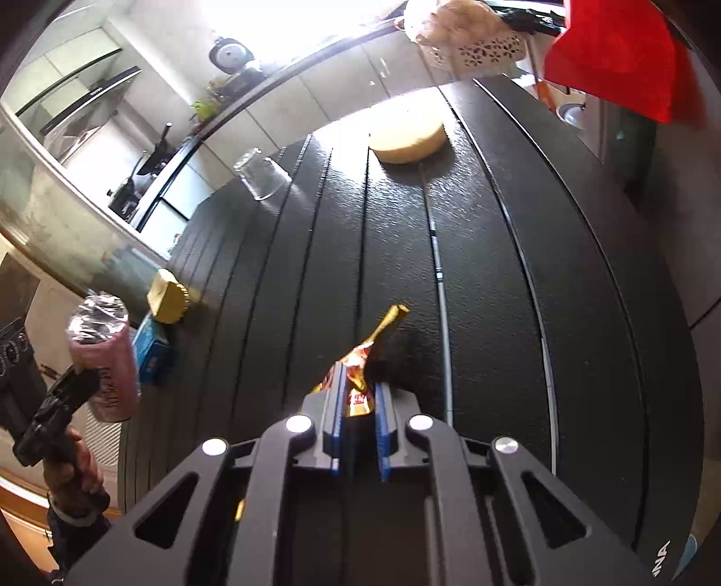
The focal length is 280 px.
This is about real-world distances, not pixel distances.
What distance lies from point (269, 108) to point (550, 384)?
1834 millimetres

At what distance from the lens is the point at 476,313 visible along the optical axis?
163mm

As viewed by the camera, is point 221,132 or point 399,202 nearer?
point 399,202

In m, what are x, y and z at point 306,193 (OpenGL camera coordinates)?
(-0.069, 0.135, -0.331)

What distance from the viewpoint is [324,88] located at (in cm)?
125.5

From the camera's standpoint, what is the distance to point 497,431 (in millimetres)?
125

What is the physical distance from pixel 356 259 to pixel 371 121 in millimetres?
272

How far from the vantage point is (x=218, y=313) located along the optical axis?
0.30 metres

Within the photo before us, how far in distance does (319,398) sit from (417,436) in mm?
41

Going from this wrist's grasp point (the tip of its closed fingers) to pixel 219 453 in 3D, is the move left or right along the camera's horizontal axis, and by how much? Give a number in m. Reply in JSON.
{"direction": "left", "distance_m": 0.042}

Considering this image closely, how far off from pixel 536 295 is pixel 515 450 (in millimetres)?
117

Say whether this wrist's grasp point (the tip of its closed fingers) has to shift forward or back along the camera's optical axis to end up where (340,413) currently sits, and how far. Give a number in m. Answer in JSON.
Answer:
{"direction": "back", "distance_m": 0.037}

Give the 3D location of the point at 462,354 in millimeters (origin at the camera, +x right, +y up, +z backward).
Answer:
(61, -32, -157)

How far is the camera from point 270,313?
0.827 ft

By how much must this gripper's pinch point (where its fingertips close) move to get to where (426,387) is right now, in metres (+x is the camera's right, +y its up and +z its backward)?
(0.038, -0.016, -0.028)

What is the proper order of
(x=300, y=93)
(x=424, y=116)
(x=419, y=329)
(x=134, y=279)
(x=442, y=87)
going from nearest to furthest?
(x=419, y=329), (x=424, y=116), (x=442, y=87), (x=134, y=279), (x=300, y=93)

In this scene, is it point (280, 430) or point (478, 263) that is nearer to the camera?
point (280, 430)

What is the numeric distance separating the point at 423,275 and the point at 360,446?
0.12 m

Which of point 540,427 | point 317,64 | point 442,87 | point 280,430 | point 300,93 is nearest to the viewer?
point 280,430

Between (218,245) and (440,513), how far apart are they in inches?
17.27

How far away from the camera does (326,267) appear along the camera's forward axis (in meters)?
0.24

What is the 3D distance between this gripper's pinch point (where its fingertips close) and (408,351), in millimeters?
53

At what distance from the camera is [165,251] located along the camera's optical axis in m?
1.11

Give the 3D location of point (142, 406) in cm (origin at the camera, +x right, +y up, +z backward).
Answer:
(-33.5, -16.3, -30.6)

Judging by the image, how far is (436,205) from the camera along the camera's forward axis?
221 mm

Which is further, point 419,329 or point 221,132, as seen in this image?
point 221,132

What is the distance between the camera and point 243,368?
23.5 centimetres
